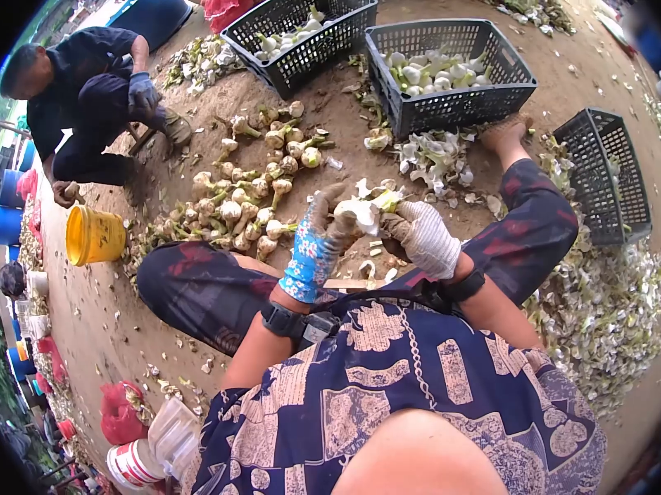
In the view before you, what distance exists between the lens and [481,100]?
0.52m

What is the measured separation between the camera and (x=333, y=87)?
726 mm

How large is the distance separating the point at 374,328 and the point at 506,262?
274 mm

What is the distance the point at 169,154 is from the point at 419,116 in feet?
3.08

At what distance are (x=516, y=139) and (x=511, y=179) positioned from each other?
0.20m

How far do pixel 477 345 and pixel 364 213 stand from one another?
0.20 m

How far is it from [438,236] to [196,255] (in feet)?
1.14

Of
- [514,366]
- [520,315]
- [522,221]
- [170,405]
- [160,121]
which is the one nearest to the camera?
[514,366]

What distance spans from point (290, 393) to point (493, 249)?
1.330ft

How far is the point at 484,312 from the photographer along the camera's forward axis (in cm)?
28.3

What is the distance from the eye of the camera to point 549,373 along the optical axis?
0.16 meters

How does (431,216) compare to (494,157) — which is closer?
(431,216)

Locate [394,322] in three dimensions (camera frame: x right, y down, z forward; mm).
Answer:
(76, 90, 288)

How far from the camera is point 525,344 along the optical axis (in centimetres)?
25.2

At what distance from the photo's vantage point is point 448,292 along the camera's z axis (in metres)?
0.31

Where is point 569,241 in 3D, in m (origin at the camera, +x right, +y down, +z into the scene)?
(0.430, -0.013, 0.305)

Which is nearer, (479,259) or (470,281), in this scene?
(470,281)

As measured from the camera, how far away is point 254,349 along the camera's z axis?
11.84 inches

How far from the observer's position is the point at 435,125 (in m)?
0.63

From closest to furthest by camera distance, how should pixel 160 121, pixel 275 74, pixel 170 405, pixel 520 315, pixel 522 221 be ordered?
pixel 520 315
pixel 522 221
pixel 275 74
pixel 160 121
pixel 170 405

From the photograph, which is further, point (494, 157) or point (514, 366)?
point (494, 157)

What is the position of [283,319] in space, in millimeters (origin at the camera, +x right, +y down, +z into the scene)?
(-58, 88, 300)

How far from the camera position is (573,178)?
51.7 centimetres
